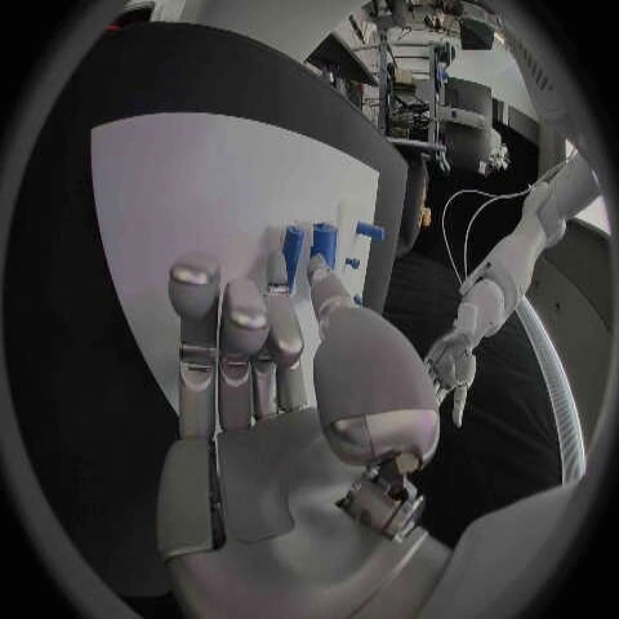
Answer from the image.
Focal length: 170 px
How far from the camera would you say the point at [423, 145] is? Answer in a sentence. Measured from the camera, the point at [423, 145] is 753 millimetres away.
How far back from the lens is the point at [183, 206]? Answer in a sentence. From the look of it, the point at [183, 206] is 81 millimetres from the camera.
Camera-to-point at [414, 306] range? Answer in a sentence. The distance between the lens and the point at [414, 306] is 1550 millimetres.
